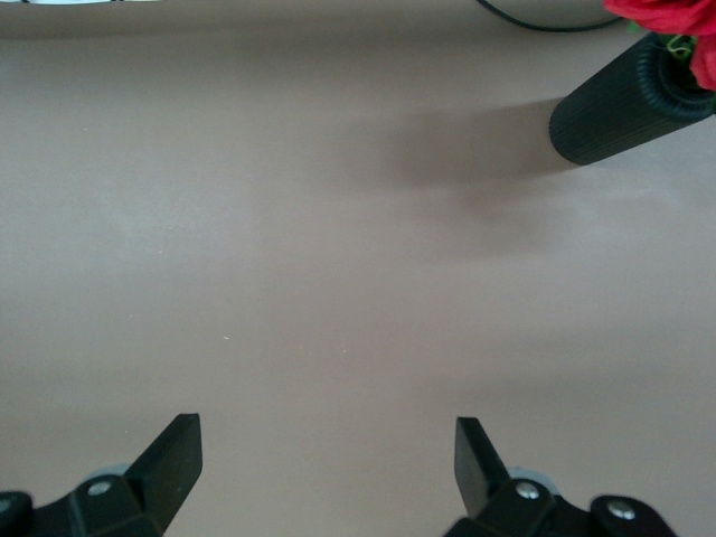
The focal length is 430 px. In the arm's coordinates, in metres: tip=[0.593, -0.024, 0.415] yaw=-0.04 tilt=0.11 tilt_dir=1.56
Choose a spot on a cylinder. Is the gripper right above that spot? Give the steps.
Cylinder: pixel (625, 106)
Spot straight below the gripper: (351, 314)
Error right in the picture ≈ 0.273 m
Error up in the picture ≈ 0.215 m
Picture right, in the arm's axes = (cos(yaw), sin(yaw)) = (cos(-0.04), sin(-0.04)) = (0.999, -0.040)
Picture up, in the arm's axes = (-sin(yaw), cos(yaw)) = (0.040, 0.999)
Move = error right * picture right + error up * picture up = 0.273 * (0.999, -0.040) + 0.215 * (0.040, 0.999) = (0.281, 0.204) m
Target = tip + move = (0.593, -0.024) + (0.281, 0.204) = (0.874, 0.180) m
Distance to move = sqrt(0.281^2 + 0.204^2) = 0.347 m
Lined up (within 0.02 m)? 0.347 >= 0.02, so no
